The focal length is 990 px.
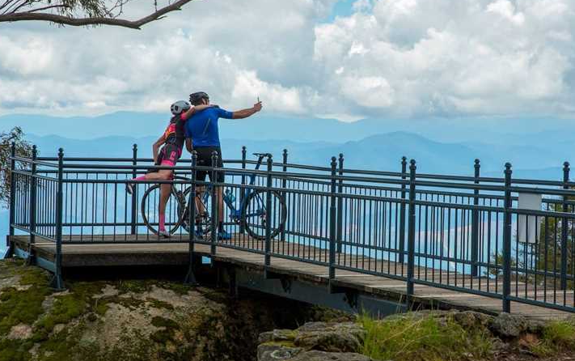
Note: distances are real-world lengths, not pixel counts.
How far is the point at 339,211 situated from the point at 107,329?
3.85m

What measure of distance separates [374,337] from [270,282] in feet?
21.7

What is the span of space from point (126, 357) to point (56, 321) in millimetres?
1190

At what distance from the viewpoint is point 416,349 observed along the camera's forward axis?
772 centimetres

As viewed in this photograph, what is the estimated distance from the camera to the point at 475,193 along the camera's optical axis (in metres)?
12.2

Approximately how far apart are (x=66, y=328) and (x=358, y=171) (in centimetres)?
528

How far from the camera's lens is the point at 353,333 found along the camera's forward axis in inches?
300

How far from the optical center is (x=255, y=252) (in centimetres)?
1389

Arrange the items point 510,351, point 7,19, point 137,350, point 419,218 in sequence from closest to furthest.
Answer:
1. point 510,351
2. point 419,218
3. point 137,350
4. point 7,19

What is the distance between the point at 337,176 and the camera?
1246 centimetres

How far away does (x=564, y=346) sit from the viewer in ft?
28.0

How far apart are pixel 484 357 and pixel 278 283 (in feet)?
20.3

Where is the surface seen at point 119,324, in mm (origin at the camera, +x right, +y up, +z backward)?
(-2373, -2026, -13988)

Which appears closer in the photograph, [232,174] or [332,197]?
[332,197]

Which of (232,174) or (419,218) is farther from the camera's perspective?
(232,174)

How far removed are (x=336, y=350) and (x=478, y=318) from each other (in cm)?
185

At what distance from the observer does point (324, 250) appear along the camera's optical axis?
14.3 metres

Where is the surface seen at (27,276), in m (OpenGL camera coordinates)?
(-4.01, -1.48, -15.34)

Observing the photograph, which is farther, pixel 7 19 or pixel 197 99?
pixel 7 19

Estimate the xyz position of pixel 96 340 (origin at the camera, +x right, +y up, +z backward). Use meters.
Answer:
(-2.65, -2.22, -13.77)

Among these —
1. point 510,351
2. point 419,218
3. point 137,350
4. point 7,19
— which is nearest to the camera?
point 510,351

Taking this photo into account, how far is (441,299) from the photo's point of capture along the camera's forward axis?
418 inches

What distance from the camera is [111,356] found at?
13.6m
